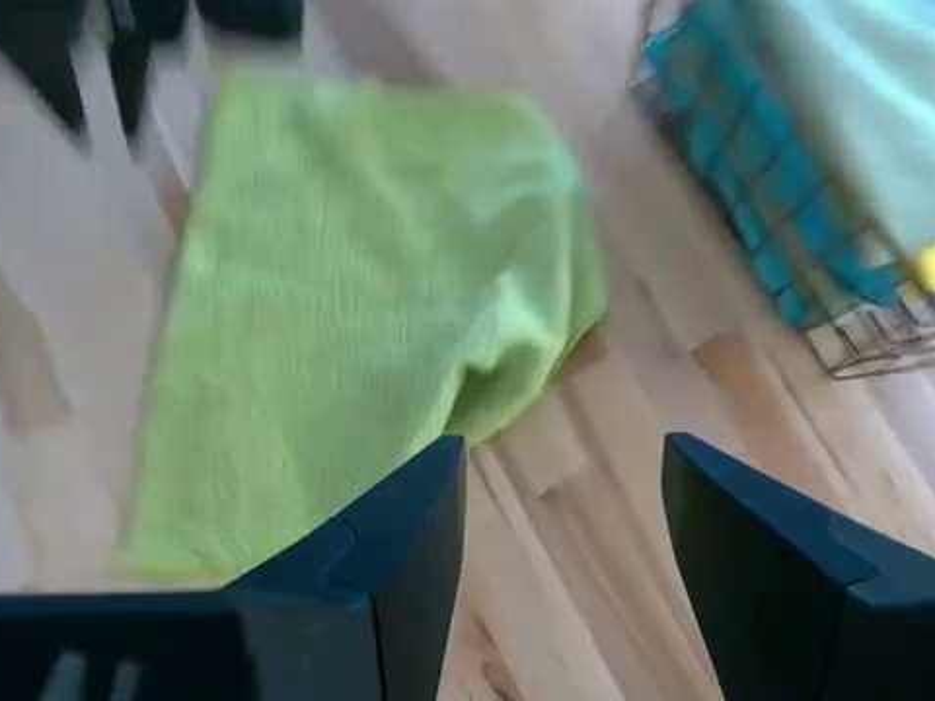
how far left-right is the lime green towel @ (390, 295) relative to the hand
Give it in cm. No need to be exact. Say it as you would aloud.
left eight centimetres

The lime green towel @ (390, 295): how far in front of the fingers, along the direction the hand points? Give it in cm. No need to be exact. Say it as you would aloud.
twenty-six centimetres

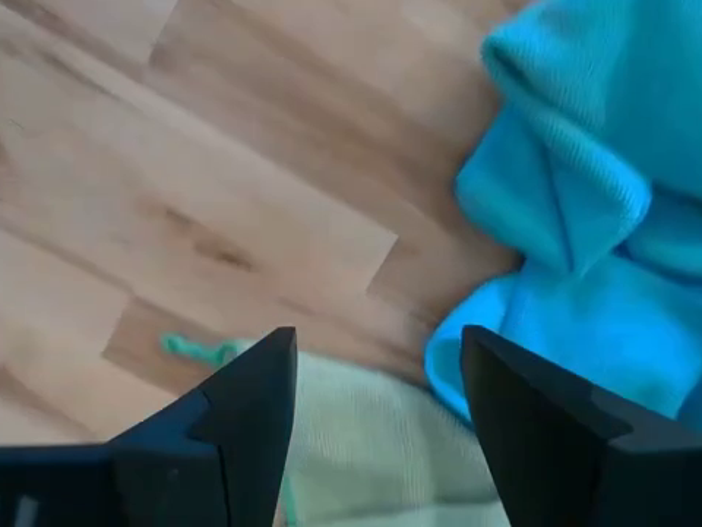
how far left-right is the blue towel @ (628, 177) relative to the hand
Give it in cm. No need to be exact. Say it as you would aloud.
right eleven centimetres

The cloth @ (386, 463): how far in front of the fingers, along the direction the hand points? Give it in cm. No need to be exact. Say it as you would aloud.
nine centimetres

